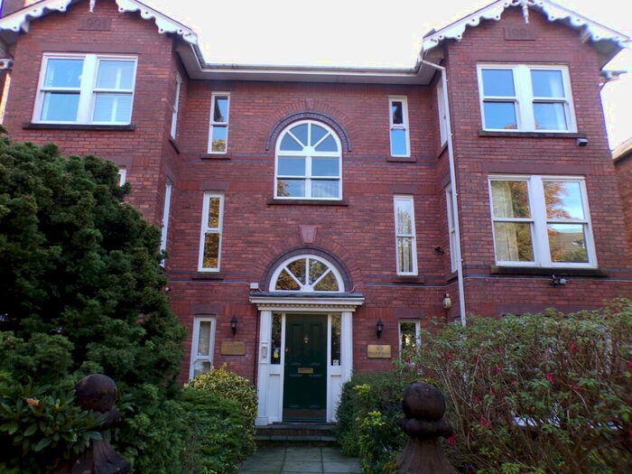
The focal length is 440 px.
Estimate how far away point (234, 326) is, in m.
8.854
